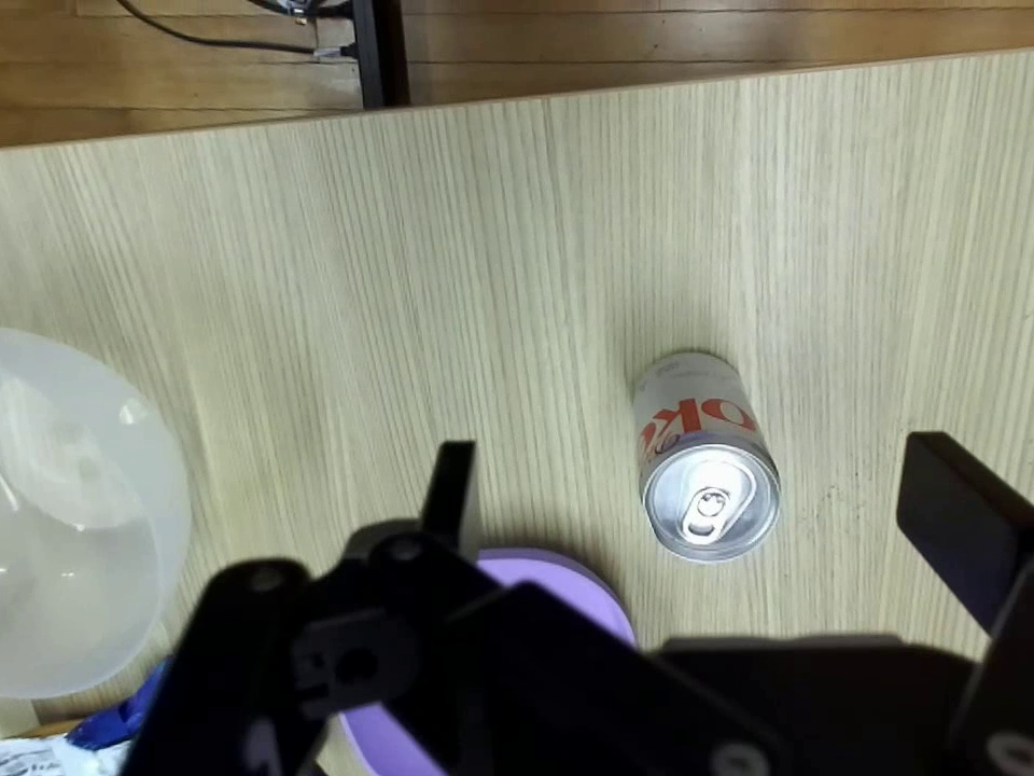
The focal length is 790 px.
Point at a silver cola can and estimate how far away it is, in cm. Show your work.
Position in the image: (710, 475)
Edges: (639, 481), (760, 433)
Apparent size = √((760 − 639)² + (481 − 433)²) = 130 px
Physical size ≈ 5.3 cm
Depth = focal length × physical size ÷ apparent size = 790 × 5.3 ÷ 130 = 32.2 cm
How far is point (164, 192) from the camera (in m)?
0.392
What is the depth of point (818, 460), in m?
0.415
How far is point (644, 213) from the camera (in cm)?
37.4
